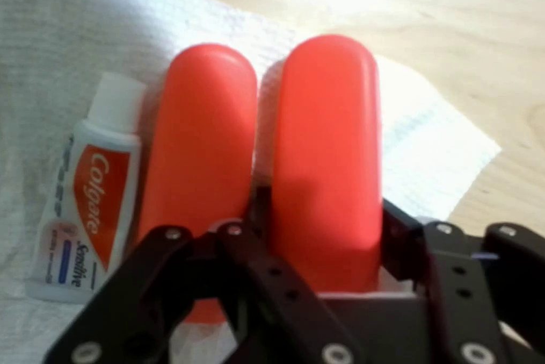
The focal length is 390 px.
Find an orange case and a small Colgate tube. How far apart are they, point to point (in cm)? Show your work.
Orange case: at (326, 137), depth ≈ 14.2 cm
Small Colgate tube: at (84, 207), depth ≈ 15.9 cm
Gap across the image ≈ 9.8 cm
Depth gap = 15.9 - 14.2 = 1.7 cm
Straight-line distance = √(gap across the image² + depth gap²) = √(9.8² + 1.7²) = 9.9 cm
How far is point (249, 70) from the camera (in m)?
0.151
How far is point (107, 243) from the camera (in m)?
0.162
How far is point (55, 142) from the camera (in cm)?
16.5
